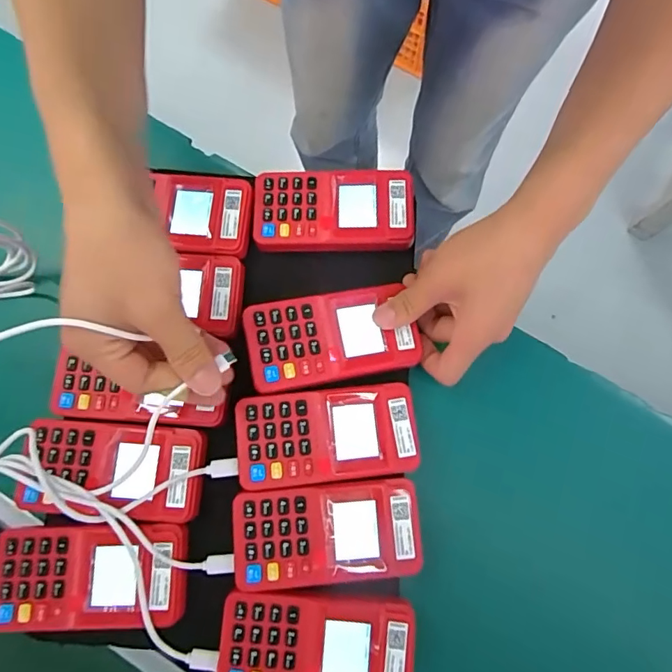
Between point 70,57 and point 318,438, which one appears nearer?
point 70,57

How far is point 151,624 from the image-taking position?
0.960ft

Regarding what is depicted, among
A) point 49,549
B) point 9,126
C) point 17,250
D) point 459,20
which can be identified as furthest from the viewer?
point 9,126

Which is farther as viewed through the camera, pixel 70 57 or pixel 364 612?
pixel 364 612

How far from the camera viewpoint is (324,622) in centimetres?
30.2

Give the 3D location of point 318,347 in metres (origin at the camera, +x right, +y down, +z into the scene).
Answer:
(-0.012, 0.008, 0.331)

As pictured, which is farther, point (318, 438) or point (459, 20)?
point (459, 20)

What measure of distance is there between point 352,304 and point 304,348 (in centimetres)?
4.8

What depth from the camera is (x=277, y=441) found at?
319mm

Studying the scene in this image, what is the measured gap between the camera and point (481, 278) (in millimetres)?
301

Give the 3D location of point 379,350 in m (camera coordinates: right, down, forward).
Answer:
(0.031, 0.011, 0.340)

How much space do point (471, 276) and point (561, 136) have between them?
0.098 metres

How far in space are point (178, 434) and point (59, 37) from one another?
9.21 inches

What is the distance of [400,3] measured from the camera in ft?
1.753

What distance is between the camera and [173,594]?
0.988ft

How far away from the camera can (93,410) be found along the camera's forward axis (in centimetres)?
33.2

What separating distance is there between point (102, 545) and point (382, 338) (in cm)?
23.0

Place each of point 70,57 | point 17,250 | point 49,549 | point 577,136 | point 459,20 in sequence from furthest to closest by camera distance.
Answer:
1. point 459,20
2. point 17,250
3. point 49,549
4. point 577,136
5. point 70,57

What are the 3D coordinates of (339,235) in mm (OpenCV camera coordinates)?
(2, -75, 361)

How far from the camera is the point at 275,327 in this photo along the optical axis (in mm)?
330

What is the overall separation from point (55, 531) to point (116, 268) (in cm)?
19.0

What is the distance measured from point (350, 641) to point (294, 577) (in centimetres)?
5.2

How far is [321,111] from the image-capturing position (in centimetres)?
64.7
